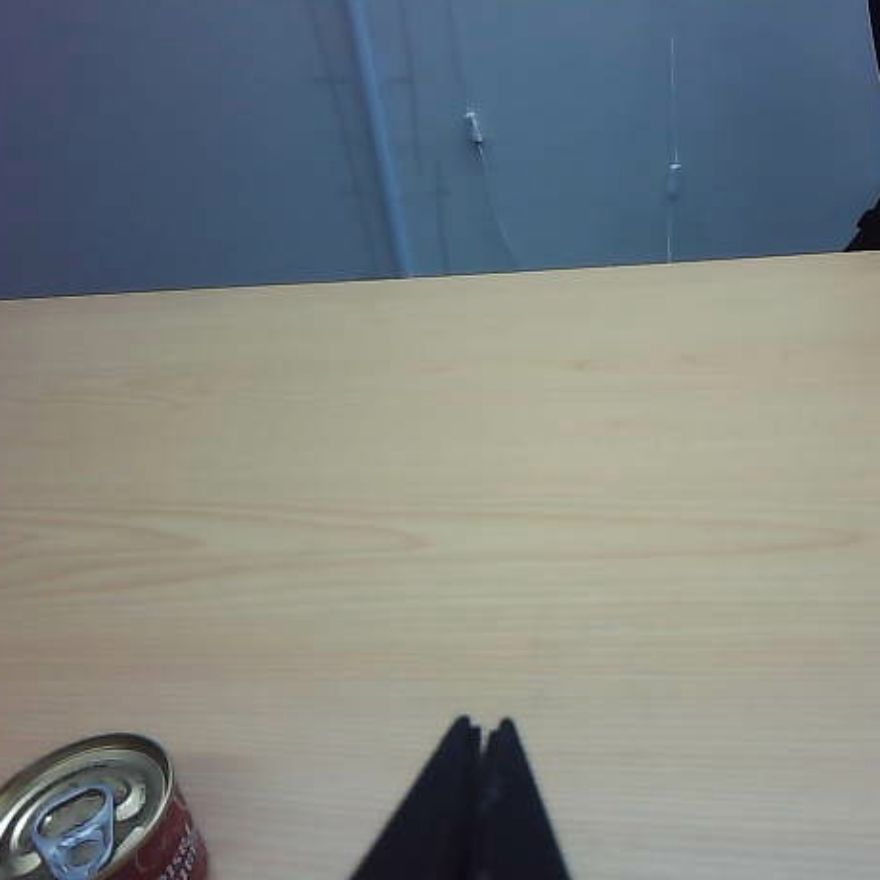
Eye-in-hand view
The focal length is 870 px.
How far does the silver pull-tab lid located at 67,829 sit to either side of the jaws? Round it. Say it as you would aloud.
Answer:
left thirteen centimetres
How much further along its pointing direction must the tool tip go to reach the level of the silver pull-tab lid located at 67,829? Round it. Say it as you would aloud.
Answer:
eight centimetres
